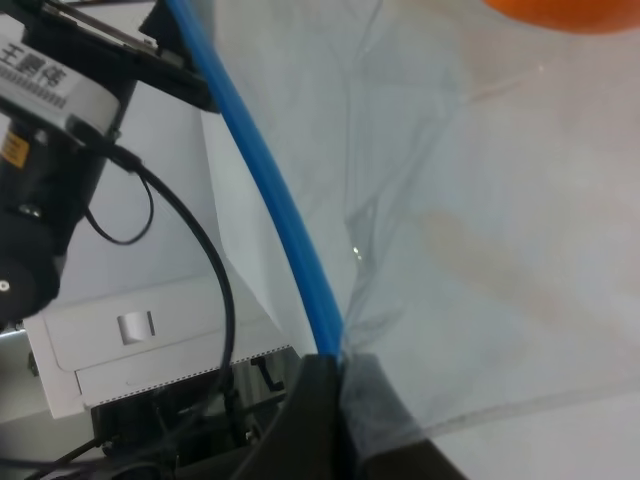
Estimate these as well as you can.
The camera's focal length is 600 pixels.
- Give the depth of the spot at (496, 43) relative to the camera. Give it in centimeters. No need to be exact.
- 22 cm
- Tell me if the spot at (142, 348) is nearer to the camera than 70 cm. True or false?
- false
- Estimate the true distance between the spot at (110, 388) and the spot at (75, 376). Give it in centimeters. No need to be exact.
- 7 cm
